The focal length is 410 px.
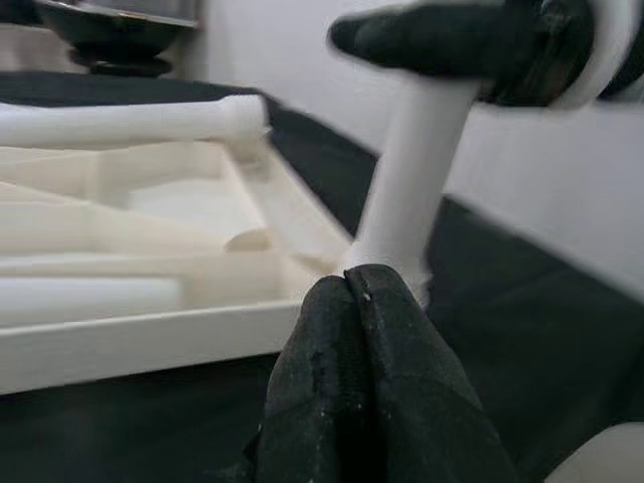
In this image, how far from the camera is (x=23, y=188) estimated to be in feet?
0.842

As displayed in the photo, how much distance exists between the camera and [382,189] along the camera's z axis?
0.670ft

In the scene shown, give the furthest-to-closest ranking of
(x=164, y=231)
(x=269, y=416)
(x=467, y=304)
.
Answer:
(x=467, y=304)
(x=164, y=231)
(x=269, y=416)

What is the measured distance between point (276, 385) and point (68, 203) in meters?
0.245

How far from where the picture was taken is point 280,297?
0.239 metres

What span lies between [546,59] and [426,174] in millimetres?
65

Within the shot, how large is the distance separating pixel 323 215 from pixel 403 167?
0.112m

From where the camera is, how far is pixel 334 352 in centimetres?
6.4

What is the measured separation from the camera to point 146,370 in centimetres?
18.0

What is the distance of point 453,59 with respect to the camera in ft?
0.490

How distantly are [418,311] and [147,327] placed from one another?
134mm

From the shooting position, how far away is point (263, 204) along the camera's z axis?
33.8 centimetres

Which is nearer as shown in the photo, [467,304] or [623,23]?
[623,23]

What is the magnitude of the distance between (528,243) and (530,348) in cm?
19.0

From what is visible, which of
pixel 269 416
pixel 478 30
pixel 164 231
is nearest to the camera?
pixel 269 416

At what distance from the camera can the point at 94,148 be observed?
1.165ft

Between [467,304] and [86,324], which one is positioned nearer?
[86,324]

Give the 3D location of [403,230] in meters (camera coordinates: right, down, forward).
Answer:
(0.038, -0.006, 0.208)

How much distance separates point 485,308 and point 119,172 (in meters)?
0.315

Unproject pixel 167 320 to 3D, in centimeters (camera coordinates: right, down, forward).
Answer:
(-6.7, 3.3, 17.0)

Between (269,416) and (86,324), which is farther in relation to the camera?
(86,324)

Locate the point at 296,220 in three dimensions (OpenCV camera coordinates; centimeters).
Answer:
(-2.4, -1.6, 31.4)

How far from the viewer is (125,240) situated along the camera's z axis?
9.92 inches
